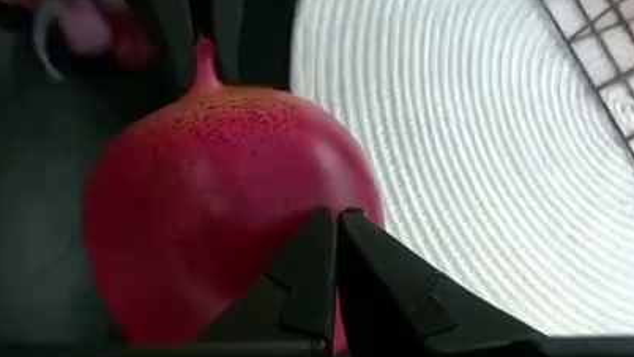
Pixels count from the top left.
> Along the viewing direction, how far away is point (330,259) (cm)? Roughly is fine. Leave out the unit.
8
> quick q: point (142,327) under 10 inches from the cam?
yes
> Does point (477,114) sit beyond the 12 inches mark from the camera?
no
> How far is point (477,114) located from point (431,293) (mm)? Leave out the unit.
180
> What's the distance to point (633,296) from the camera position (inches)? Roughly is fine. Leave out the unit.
9
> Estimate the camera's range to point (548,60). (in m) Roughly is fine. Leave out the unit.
0.26
